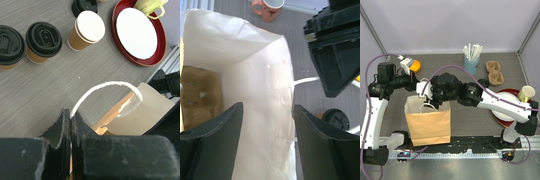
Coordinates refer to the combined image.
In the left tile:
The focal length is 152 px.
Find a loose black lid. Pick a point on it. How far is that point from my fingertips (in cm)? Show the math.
Where the fingertips would meet: pixel (70, 112), depth ≈ 14.9 cm
Loose black lid: pixel (85, 6), depth ≈ 49.8 cm
Forward = object depth - fingertip depth = 49.8 - 14.9 = 34.9 cm
Right of the fingertips ≈ 4.1 cm
Down from the fingertips ≈ -30.7 cm
Total distance = sqrt(forward^2 + right^2 + down^2) = sqrt(34.9^2 + 4.1^2 + (-30.7)^2) = 46.7 cm
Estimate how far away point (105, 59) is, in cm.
55.4
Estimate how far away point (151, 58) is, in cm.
63.9
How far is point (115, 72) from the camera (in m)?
0.563
